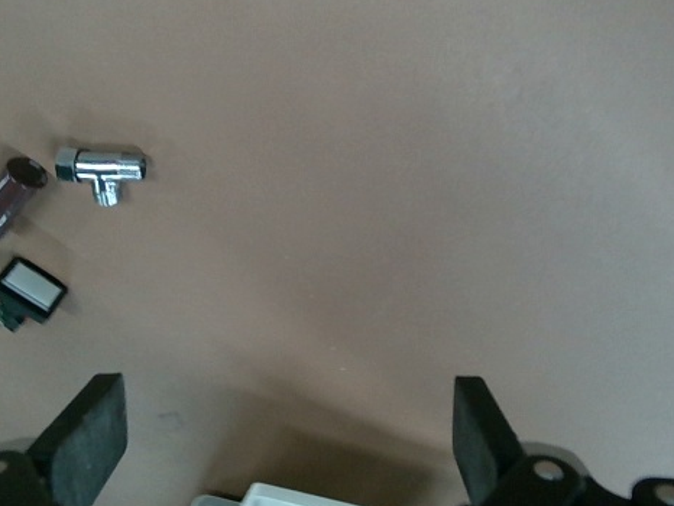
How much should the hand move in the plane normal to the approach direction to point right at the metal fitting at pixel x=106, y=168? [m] Move the gripper 0.140m left and 0.061m up.
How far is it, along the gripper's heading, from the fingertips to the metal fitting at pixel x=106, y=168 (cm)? About 22.6cm along the axis.
